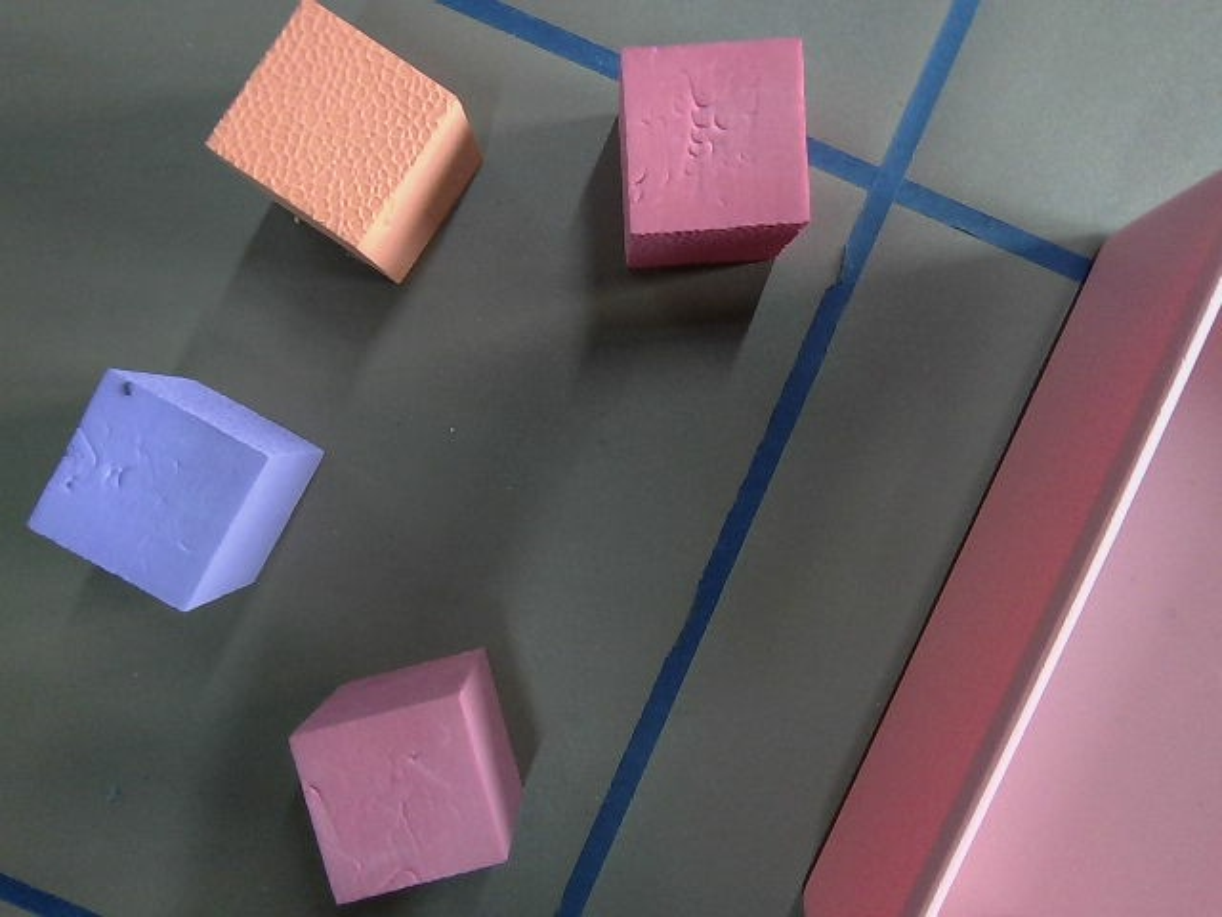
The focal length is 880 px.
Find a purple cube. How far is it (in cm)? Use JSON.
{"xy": [176, 488], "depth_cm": 28.8}
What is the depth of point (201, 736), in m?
0.347
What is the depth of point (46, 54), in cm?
34.2
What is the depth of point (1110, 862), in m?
0.348
